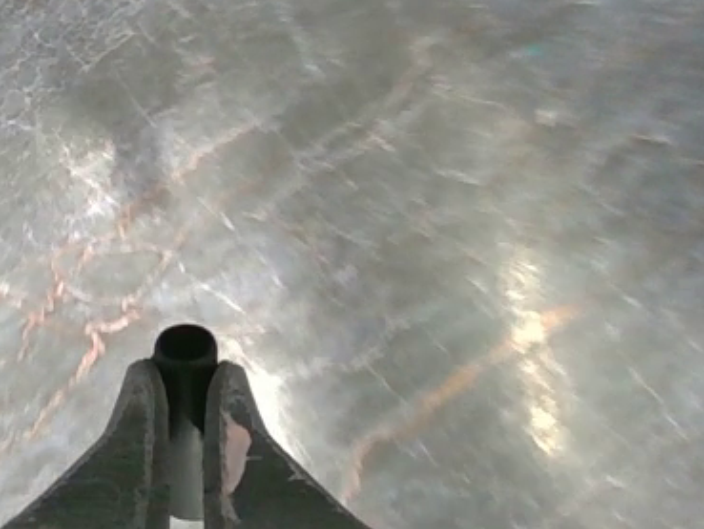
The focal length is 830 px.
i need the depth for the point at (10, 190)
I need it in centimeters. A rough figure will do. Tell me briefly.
It's roughly 18 cm from the lens.
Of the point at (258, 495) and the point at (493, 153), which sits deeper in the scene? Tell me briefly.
The point at (493, 153) lies farther out.
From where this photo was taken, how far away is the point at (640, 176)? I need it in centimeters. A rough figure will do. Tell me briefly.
It's 23 cm away.
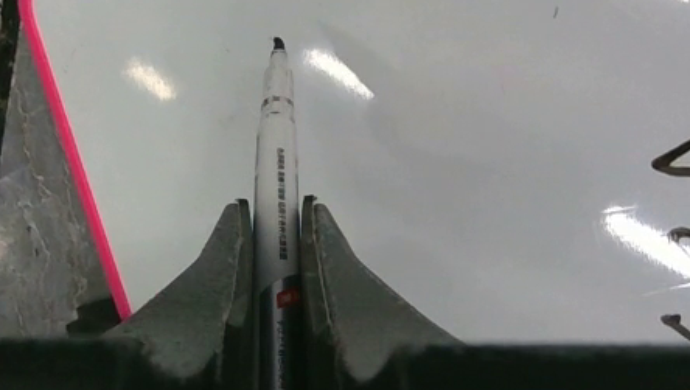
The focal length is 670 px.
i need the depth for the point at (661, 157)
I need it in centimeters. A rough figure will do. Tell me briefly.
It's roughly 19 cm from the lens.
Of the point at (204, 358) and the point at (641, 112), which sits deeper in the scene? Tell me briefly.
The point at (641, 112) lies farther out.
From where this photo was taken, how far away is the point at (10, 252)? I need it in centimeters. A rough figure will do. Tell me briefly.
It's 26 cm away.
